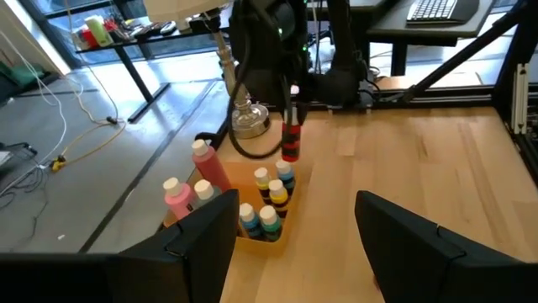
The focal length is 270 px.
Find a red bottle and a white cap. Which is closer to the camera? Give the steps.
Red bottle: at (206, 160), depth ≈ 55.5 cm
White cap: at (204, 189), depth ≈ 45.5 cm
Comparison: 45.5 < 55.5
Closer: white cap
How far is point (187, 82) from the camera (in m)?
3.301
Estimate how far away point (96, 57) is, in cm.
418.0
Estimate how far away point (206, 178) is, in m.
0.587
